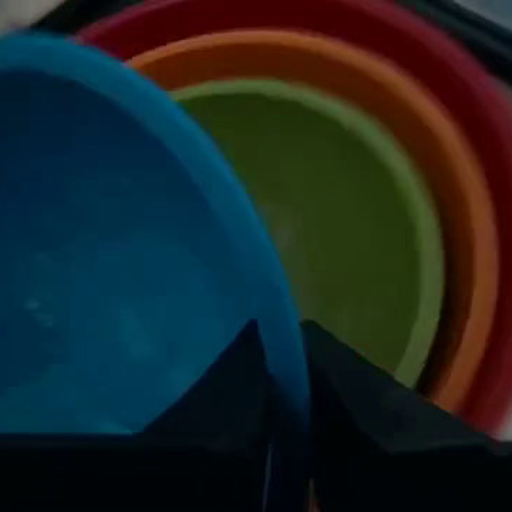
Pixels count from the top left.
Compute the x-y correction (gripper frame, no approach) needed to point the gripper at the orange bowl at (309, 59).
Right: 21 mm, up: 67 mm.
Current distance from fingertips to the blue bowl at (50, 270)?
80 mm.
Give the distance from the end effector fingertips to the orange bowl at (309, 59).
143 mm.
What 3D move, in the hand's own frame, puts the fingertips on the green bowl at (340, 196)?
Right: 33 mm, up: 11 mm, forward: 97 mm.
